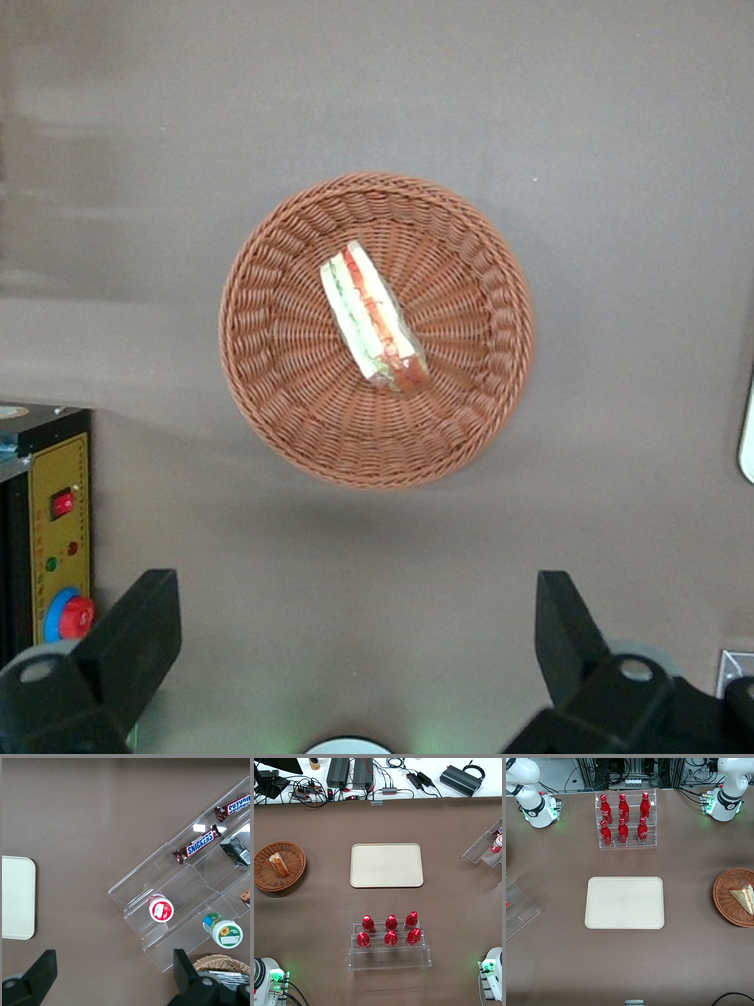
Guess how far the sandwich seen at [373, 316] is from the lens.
516 mm
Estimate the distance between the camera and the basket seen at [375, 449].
614 mm
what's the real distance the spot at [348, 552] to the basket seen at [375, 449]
129 mm
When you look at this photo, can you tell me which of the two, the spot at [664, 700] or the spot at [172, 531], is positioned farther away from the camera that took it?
The spot at [172, 531]
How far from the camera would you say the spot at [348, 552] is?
658 mm
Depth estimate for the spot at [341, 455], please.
606 mm
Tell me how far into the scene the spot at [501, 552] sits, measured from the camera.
641 mm
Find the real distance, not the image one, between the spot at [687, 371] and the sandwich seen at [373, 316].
327 mm
